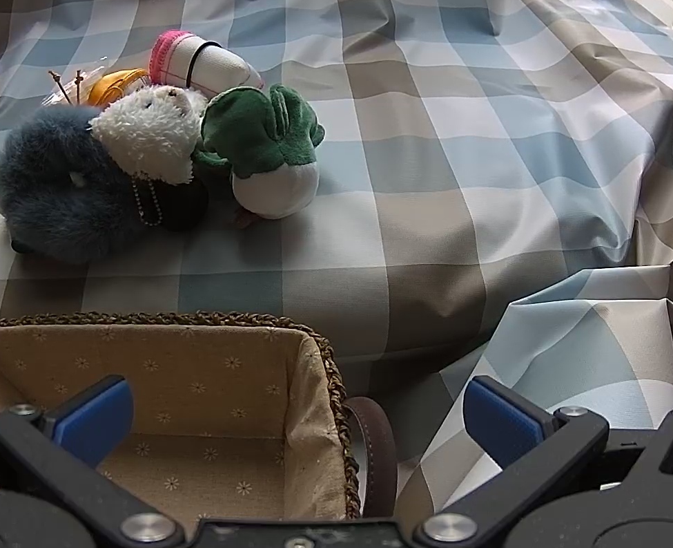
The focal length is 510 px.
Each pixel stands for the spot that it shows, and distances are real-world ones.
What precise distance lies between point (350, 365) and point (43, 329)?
192 mm

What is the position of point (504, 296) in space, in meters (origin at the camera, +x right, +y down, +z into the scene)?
(0.107, 0.015, 0.318)

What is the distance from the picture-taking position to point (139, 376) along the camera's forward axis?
0.967 feet

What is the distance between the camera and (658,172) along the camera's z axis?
36.6cm

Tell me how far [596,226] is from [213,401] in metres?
0.286

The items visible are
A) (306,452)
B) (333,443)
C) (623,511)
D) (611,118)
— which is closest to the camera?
(623,511)

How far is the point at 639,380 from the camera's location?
0.194 meters

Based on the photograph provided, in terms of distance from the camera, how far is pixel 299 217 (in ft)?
1.115

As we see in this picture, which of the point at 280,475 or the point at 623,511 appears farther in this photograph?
the point at 280,475

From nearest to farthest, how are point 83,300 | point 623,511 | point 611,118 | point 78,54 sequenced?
point 623,511, point 83,300, point 611,118, point 78,54

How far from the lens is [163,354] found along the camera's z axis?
0.286 m

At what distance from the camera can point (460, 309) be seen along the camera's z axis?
12.47 inches

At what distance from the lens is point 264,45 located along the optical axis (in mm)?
510

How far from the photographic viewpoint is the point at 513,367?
10.47 inches

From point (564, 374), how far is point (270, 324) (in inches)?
6.16

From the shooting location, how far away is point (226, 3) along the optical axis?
21.67 inches

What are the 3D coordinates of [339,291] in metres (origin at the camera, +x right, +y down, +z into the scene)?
(0.002, 0.011, 0.310)

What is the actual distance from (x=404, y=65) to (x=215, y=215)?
0.265 metres

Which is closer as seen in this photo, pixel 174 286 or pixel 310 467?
pixel 310 467

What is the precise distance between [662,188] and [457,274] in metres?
0.214

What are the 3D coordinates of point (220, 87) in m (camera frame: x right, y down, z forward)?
(-0.084, -0.136, 0.354)

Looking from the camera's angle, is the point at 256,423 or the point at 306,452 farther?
the point at 256,423

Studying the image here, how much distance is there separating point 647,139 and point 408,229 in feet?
0.721
